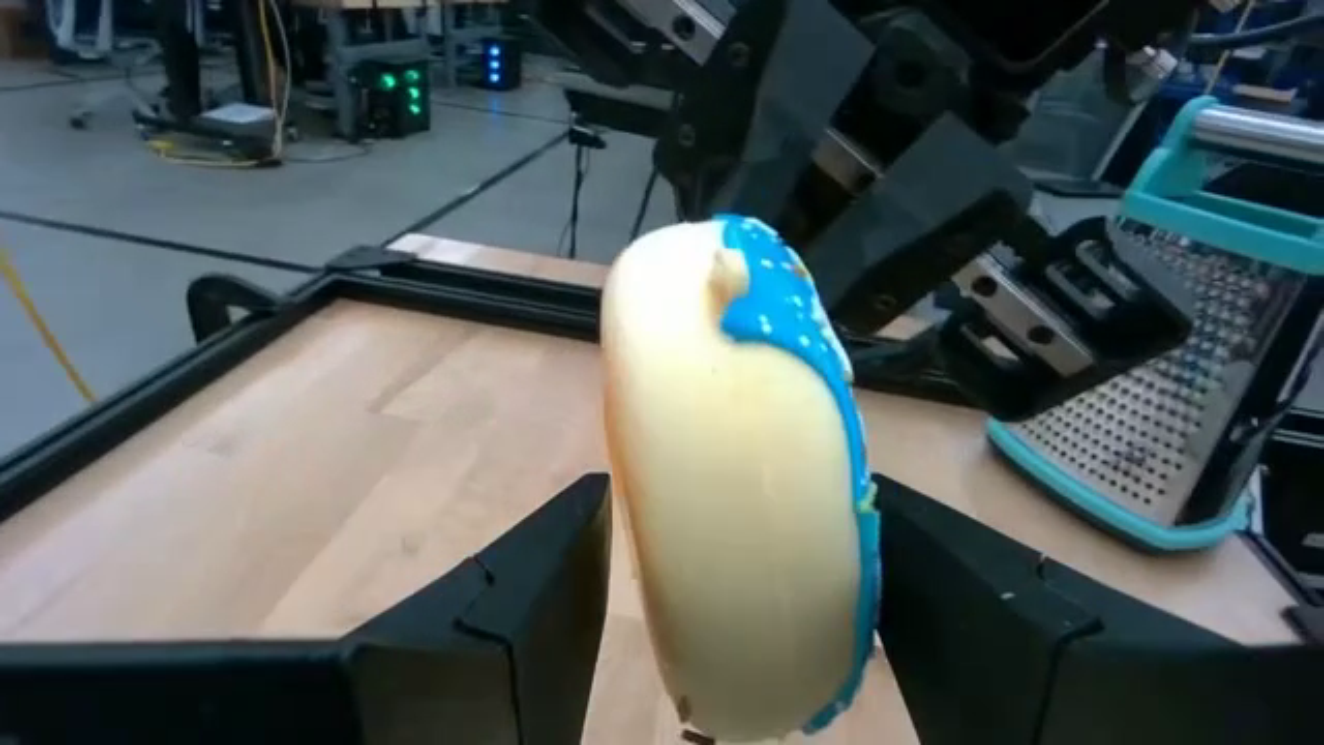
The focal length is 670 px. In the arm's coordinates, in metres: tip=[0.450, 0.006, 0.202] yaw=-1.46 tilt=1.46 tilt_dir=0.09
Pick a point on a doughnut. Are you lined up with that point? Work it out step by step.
Doughnut: at (741, 487)
Going straight down, the gripper lands at: (729, 496)
Offset right in the picture ≈ -0.004 m
Offset up in the picture ≈ -0.024 m
Picture right, in the arm's axes = (cos(yaw), sin(yaw)) = (cos(-1.46), sin(-1.46)) = (0.111, -0.994)
Picture up, in the arm's axes = (-sin(yaw), cos(yaw)) = (0.994, 0.111)
Move = offset right × picture right + offset up × picture up = -0.004 × (0.111, -0.994) + (-0.024) × (0.994, 0.111) = (-0.024, 0.001) m
New position = tip + move = (0.450, 0.006) + (-0.024, 0.001) = (0.426, 0.007) m
Length of the move = √((-0.024)² + 0.001²) = 0.024 m
Lined up (within 0.02 m)? 0.024 ≥ 0.02, so no
